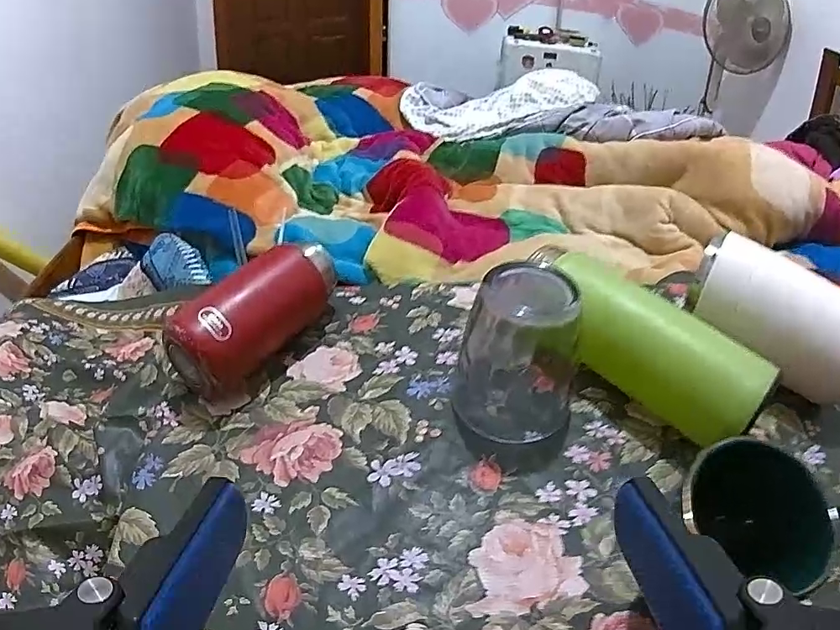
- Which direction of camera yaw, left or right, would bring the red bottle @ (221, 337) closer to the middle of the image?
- left
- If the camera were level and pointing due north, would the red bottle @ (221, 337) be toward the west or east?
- west
